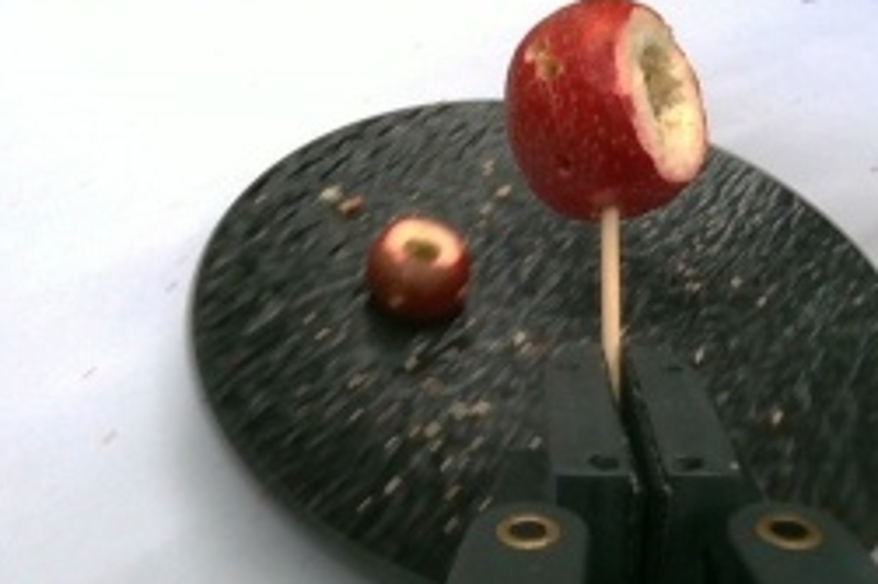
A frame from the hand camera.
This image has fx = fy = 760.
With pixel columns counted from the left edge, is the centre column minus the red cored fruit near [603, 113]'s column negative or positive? negative
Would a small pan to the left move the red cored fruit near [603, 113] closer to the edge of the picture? yes
